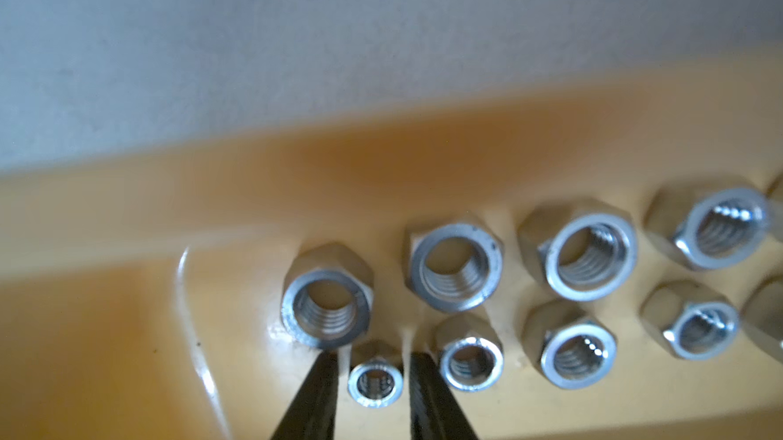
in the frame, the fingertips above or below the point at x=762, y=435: above
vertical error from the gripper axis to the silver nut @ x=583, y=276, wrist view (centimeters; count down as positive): -3.4
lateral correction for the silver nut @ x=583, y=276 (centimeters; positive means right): +5.8
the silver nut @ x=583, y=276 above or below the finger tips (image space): above
